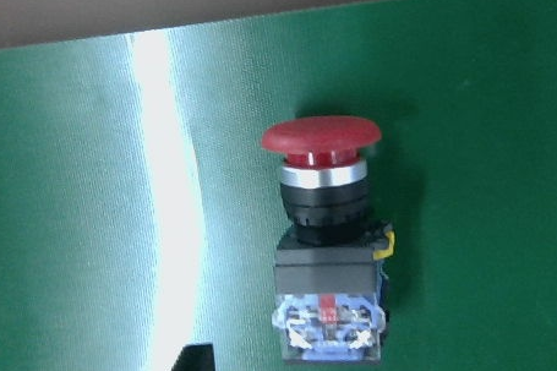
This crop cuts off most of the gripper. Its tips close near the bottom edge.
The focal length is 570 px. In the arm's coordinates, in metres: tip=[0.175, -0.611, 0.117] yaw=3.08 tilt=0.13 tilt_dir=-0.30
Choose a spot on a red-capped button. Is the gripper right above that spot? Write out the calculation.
Red-capped button: at (314, 142)
Where the gripper would land: (388, 325)
Offset right in the picture ~ -0.022 m
Offset up in the picture ~ 0.059 m
Picture right, in the arm's axes = (cos(yaw), sin(yaw)) = (cos(3.08), sin(3.08)) = (-0.998, 0.062)
Picture up, in the arm's axes = (-sin(yaw), cos(yaw)) = (-0.062, -0.998)
Move = offset right * picture right + offset up * picture up = -0.022 * (-0.998, 0.062) + 0.059 * (-0.062, -0.998) = (0.018, -0.060) m
Goal = tip + move = (0.175, -0.611) + (0.018, -0.060) = (0.193, -0.671) m
Distance to move = sqrt(0.018**2 + (-0.060)**2) = 0.063 m
Lined up (within 0.02 m)? 0.063 >= 0.02, so no
